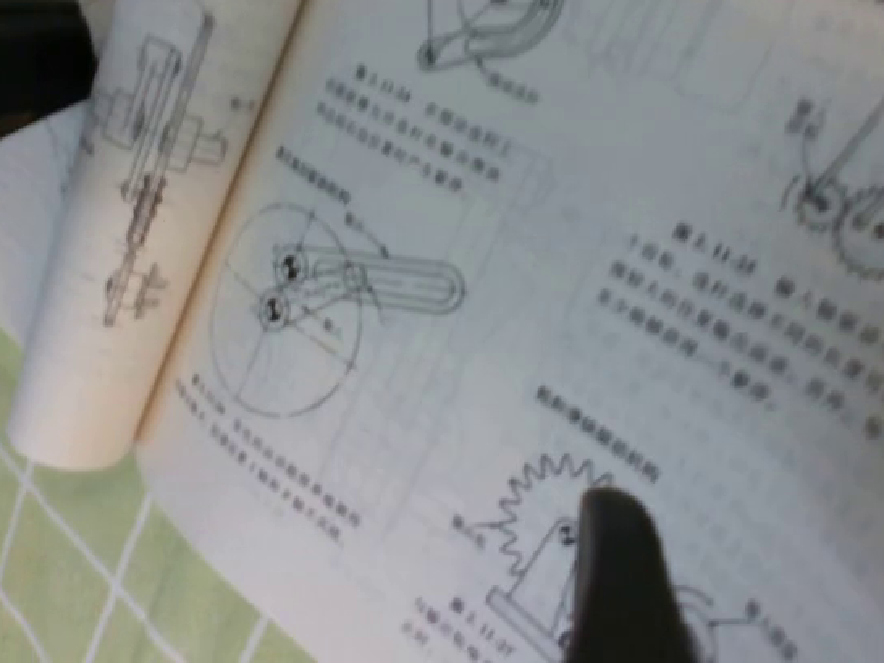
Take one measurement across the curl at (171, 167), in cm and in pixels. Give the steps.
Physical span ≈ 3.0 cm
Endpoints: (84, 134), (229, 190)
Span in pixels = √((229 - 84)² + (190 - 134)²) = 155 px
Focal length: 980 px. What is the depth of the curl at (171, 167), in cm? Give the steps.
Distance from the camera = focal length · physical span / span in pixels = 980 · 3.0 / 155 = 19.0 cm
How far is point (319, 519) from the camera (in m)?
0.19
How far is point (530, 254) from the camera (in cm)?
17.0
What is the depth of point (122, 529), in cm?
26.0
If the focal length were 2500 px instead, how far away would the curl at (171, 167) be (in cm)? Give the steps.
Distance from the camera = focal length · physical span / span in pixels = 2500 · 3.0 / 155 = 48.4 cm
